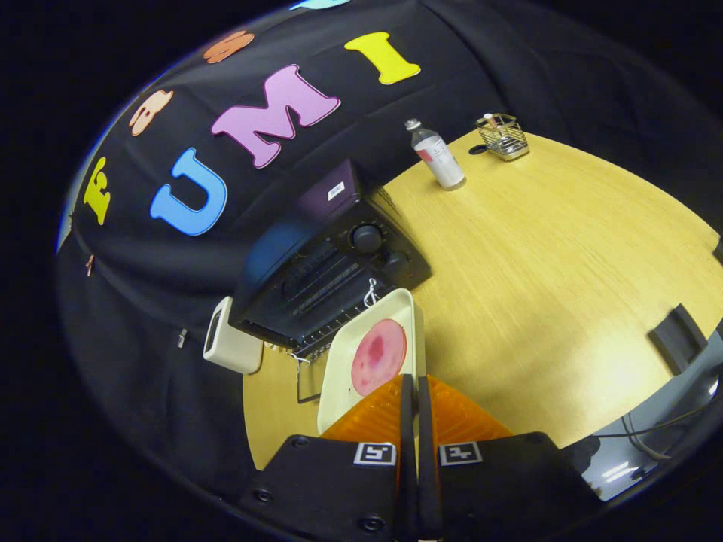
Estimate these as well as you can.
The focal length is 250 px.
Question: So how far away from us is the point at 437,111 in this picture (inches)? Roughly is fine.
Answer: 27 inches.

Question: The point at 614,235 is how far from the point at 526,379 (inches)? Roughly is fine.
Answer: 10 inches.

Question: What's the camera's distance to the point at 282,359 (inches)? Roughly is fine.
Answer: 22 inches.

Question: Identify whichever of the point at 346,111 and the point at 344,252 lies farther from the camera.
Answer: The point at 346,111.

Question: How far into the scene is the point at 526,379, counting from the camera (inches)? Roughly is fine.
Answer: 8 inches.

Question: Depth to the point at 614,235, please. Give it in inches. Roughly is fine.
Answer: 7 inches.

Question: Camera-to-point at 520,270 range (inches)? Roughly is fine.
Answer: 11 inches.

